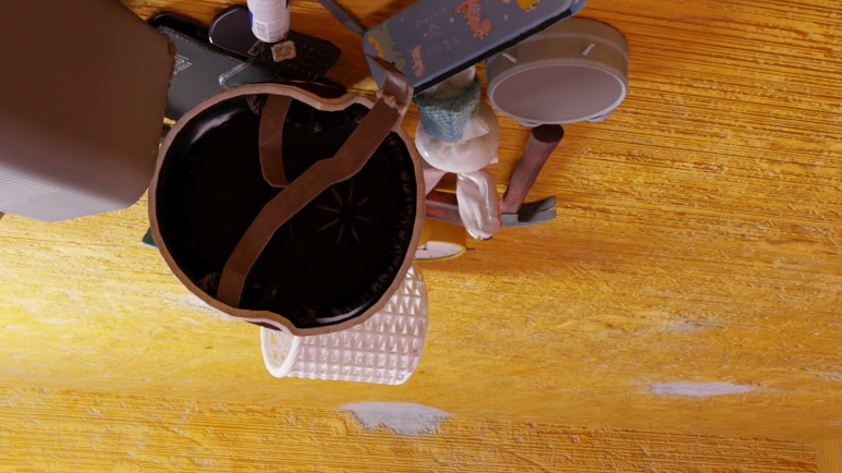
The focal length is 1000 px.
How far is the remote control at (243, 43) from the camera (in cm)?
86.1
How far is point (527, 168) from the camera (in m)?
1.104
